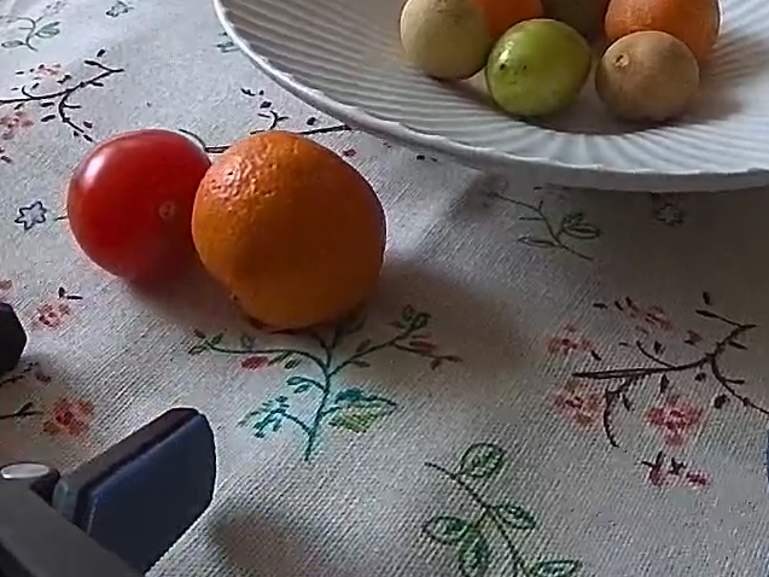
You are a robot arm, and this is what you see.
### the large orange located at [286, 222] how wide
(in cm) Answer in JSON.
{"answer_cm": 4.2}

